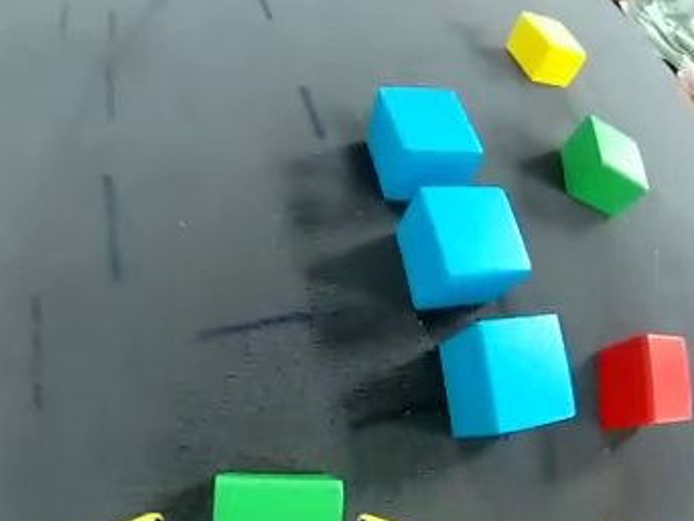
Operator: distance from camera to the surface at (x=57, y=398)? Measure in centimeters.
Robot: 10.9 cm
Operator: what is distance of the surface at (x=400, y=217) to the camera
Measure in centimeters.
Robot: 15.7 cm
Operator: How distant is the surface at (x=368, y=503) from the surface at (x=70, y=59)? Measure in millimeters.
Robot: 246 mm
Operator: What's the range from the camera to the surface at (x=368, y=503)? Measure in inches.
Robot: 4.5 in
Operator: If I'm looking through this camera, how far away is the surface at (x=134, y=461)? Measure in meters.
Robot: 0.106 m
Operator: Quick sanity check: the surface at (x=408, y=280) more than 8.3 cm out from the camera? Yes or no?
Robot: yes
